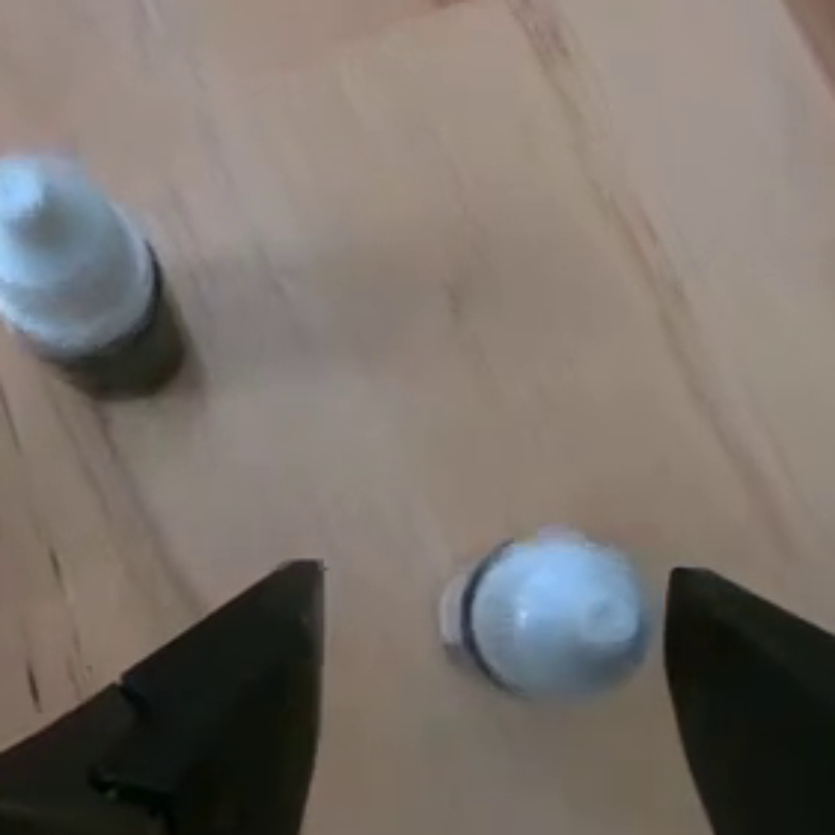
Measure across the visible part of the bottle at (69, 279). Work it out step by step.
Physical size ≈ 1.7 cm
Opposite edges: (15, 330), (129, 225)
Size in the image = sqrt((129 - 15)^2 + (330 - 225)^2) = 155 px
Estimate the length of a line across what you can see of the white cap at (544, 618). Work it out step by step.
Physical size ≈ 1.6 cm
Opposite edges: (519, 543), (571, 698)
Size in the image = sqrt((571 - 519)^2 + (698 - 543)^2) = 163 px
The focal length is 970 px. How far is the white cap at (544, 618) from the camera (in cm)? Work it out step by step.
Distance from the camera = focal length * physical size / size in the image = 970 * 1.6 / 163 = 9.5 cm
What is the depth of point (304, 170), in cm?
14.6
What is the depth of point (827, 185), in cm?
15.5
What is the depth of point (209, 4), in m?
0.149
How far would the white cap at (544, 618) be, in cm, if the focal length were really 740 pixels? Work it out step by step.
Distance from the camera = focal length * physical size / size in the image = 740 * 1.6 / 163 = 7.3 cm
